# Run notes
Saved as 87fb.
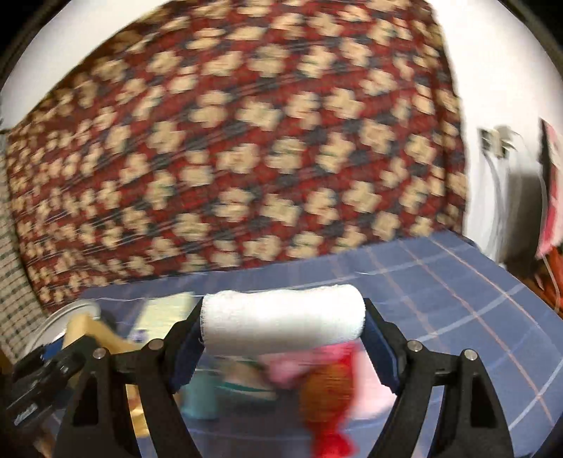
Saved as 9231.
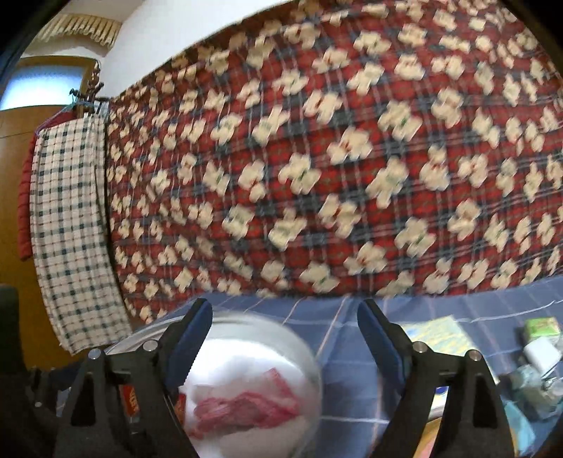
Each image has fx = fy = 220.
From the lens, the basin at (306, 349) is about 7.8 inches away.
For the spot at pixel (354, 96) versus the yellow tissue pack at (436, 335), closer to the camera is the yellow tissue pack at (436, 335).
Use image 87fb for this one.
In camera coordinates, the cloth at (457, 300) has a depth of 10.3 inches.
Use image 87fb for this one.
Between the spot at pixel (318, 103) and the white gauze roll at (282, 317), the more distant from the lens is the spot at pixel (318, 103).
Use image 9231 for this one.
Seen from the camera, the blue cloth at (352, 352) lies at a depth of 10.3 inches.
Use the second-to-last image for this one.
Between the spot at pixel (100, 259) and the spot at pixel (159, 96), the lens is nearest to the spot at pixel (159, 96).
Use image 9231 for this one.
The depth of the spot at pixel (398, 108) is 11.1 inches.
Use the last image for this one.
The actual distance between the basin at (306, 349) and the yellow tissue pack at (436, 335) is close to 5.8 inches.
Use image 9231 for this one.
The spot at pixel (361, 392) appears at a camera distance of 7.4 inches.
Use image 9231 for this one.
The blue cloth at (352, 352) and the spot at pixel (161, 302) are 26.7 inches apart.
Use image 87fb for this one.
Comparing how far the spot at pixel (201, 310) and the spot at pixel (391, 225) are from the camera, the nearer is the spot at pixel (201, 310).
